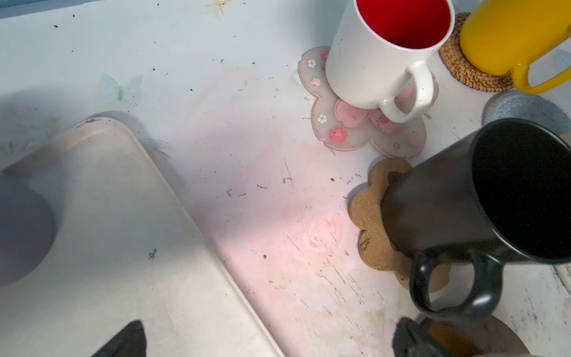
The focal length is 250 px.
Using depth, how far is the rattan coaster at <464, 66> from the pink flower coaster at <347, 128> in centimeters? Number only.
16.5
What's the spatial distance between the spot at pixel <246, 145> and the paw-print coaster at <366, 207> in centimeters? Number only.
12.6
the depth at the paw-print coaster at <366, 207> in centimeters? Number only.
24.2
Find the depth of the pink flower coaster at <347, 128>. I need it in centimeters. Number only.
26.5
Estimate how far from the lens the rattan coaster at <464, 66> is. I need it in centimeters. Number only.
30.5
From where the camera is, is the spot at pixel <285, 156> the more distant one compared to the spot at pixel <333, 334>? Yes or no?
yes
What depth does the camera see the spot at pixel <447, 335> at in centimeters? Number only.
21.8
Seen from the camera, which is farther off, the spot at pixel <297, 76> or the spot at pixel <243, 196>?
spot at pixel <297, 76>
